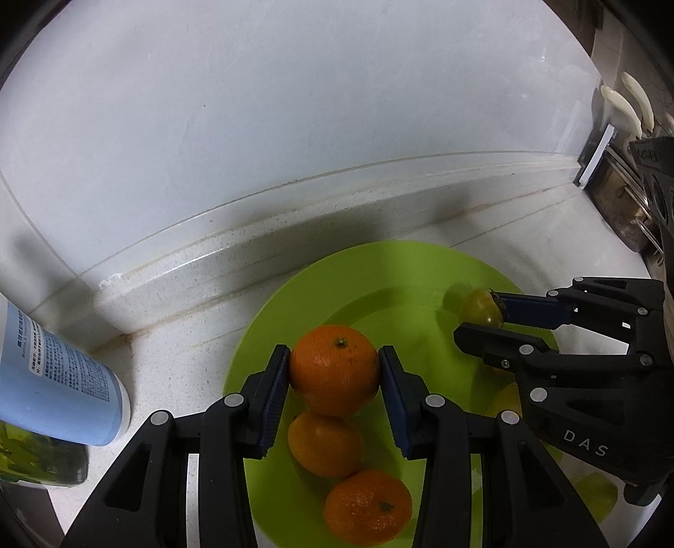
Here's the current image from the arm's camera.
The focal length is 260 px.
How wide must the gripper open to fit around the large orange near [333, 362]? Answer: 3.7 cm
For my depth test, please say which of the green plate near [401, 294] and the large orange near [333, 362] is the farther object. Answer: The green plate
